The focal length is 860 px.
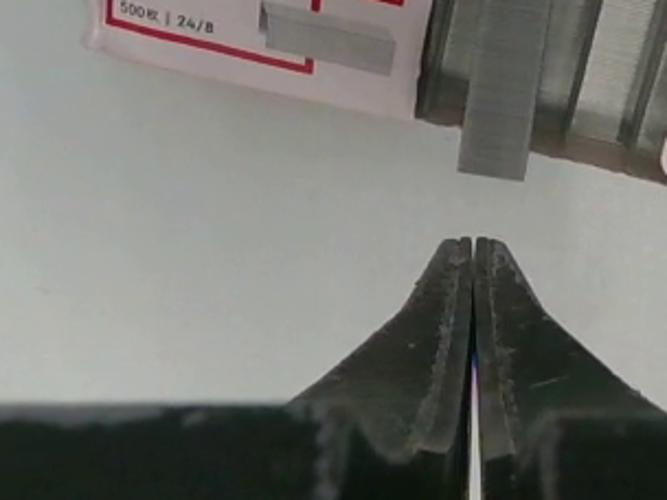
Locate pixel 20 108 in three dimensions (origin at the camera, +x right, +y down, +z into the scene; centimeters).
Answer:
(-6.8, -3.2, 20.2)

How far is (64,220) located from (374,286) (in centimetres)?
7.5

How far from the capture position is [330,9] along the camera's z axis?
157 millimetres

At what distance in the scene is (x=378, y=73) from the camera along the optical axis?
0.161 m

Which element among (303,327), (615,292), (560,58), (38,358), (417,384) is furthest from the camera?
(38,358)

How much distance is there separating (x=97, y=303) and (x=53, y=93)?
5.4 cm

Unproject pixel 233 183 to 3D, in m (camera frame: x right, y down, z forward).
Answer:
(-0.021, -0.015, 0.194)

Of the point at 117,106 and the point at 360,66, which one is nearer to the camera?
the point at 360,66

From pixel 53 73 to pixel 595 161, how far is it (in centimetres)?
11.7

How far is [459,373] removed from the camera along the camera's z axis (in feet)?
0.292

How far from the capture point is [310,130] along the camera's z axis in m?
0.181

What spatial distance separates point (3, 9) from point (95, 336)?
8.2cm

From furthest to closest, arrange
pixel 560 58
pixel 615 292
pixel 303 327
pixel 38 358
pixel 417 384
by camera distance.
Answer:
pixel 38 358 > pixel 303 327 > pixel 615 292 > pixel 560 58 > pixel 417 384

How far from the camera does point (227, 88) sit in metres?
0.182

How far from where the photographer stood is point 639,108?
0.153 metres

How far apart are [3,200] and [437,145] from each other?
0.107m

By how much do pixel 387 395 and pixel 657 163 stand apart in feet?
0.319

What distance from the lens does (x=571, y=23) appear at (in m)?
0.150

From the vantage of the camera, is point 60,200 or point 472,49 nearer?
point 472,49

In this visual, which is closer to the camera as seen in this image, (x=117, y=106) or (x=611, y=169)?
(x=611, y=169)

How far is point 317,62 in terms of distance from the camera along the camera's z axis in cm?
16.3

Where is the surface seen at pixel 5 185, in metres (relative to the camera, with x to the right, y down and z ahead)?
(-0.075, -0.016, 0.214)

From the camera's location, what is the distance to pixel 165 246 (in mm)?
208
